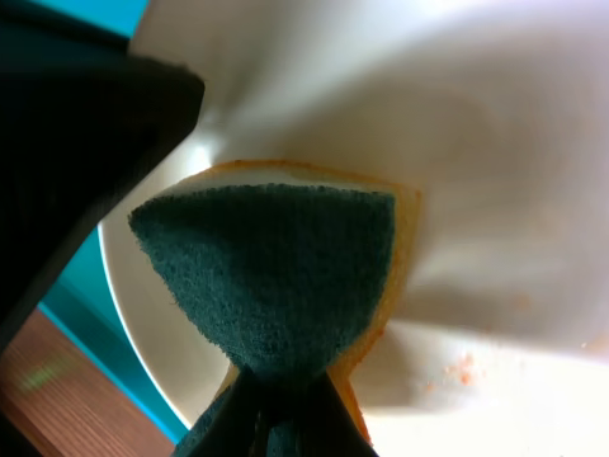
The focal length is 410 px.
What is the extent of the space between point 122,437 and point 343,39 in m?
0.247

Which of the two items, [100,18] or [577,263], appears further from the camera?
[100,18]

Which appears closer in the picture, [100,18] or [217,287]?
[217,287]

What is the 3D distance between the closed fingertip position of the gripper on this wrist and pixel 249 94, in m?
0.067

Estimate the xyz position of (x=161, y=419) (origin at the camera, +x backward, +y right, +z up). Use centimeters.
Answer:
(-19.5, -6.9, -9.2)

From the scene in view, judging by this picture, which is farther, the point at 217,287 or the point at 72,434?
the point at 72,434

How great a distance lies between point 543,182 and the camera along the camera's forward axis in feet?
0.306

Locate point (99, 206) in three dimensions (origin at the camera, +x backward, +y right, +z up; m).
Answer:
(-0.078, -0.040, 0.004)

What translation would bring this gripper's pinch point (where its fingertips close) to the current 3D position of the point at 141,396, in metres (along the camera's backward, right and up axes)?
(-0.101, -0.074, -0.048)

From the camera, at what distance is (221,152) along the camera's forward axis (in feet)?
0.350

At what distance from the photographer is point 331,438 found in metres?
0.059

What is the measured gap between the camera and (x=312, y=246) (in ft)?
0.245

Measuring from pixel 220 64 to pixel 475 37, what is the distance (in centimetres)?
5.4

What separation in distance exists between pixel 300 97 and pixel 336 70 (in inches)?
0.41

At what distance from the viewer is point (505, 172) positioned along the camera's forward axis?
9.4 cm

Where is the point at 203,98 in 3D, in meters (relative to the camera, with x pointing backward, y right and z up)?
(-0.095, -0.024, 0.031)

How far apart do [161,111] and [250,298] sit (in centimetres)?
4.2

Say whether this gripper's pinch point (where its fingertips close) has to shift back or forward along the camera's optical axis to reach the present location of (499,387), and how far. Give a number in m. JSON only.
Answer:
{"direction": "forward", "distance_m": 0.021}

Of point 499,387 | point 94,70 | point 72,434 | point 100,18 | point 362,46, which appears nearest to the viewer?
point 94,70

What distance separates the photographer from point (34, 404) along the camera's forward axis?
0.280 meters

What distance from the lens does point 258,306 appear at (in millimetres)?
76

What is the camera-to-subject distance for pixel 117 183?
80 mm

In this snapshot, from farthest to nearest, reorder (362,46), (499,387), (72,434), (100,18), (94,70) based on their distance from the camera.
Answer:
1. (72,434)
2. (100,18)
3. (499,387)
4. (362,46)
5. (94,70)

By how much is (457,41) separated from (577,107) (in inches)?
1.19

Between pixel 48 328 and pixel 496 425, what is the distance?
0.252 m

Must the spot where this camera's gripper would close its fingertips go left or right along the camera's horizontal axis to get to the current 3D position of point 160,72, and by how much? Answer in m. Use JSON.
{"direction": "left", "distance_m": 0.022}

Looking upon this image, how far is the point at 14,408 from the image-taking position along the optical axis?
29.5 centimetres
